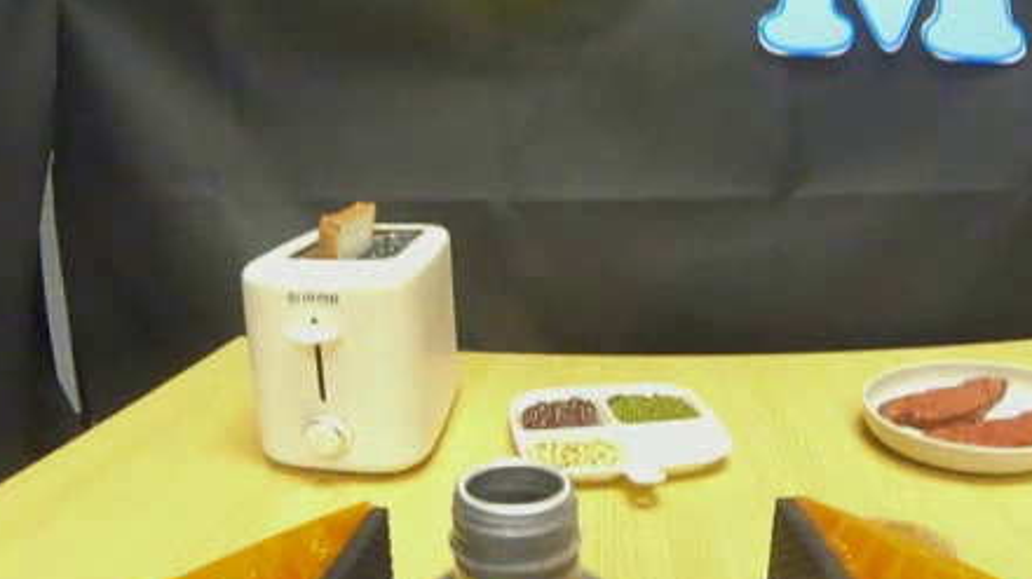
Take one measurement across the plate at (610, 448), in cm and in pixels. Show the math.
Physical size ≈ 14.7 cm
Edge pixels: (512, 433), (725, 433)
Apparent size = 725 − 512 = 213 px
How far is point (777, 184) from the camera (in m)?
0.766
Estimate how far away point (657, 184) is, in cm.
76.4
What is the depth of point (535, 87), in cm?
75.7
